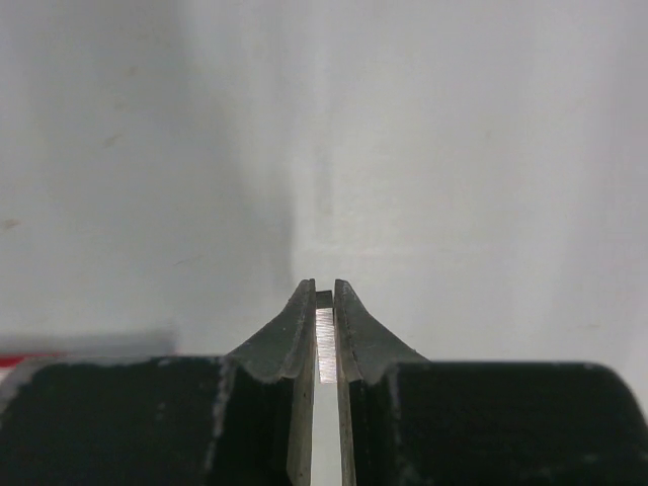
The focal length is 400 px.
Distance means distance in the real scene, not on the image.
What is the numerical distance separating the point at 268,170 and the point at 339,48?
0.210ft

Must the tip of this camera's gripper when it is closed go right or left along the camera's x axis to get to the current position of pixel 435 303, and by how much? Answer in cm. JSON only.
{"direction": "right", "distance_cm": 6.1}

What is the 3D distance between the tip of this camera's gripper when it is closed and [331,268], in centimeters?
5.6

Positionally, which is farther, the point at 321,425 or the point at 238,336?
the point at 321,425

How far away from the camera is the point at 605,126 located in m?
0.21

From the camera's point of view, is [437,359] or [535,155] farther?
[437,359]

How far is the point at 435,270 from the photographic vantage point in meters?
0.22

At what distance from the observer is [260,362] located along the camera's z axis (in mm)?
75

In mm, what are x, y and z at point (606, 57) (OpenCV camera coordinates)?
(144, -98, 203)

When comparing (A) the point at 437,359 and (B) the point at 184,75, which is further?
(A) the point at 437,359

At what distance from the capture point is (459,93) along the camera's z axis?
193 mm

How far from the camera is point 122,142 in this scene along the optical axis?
17.2 centimetres

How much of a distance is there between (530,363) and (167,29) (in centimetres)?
18.5

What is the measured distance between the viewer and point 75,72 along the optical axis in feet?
0.53

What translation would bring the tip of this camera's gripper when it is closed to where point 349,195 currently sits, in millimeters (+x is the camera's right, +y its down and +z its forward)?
(12, -42, 47)

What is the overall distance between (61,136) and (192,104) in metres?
0.06

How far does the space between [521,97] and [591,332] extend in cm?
15.6

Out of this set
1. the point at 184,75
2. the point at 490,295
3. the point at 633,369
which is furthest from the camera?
the point at 633,369

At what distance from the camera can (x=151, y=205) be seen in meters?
0.18

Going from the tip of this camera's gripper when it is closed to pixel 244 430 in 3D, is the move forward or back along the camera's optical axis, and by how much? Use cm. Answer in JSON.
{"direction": "back", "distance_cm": 11.4}

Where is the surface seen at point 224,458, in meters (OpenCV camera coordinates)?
(-0.008, 0.017, 0.031)

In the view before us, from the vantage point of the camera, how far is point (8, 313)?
0.599 ft

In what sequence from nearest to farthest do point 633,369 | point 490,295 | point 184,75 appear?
1. point 184,75
2. point 490,295
3. point 633,369

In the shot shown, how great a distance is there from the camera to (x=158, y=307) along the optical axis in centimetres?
19.4

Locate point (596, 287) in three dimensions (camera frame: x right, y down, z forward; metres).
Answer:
(0.164, 0.025, 0.240)

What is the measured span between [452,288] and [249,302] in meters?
0.11

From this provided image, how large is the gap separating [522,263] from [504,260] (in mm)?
12
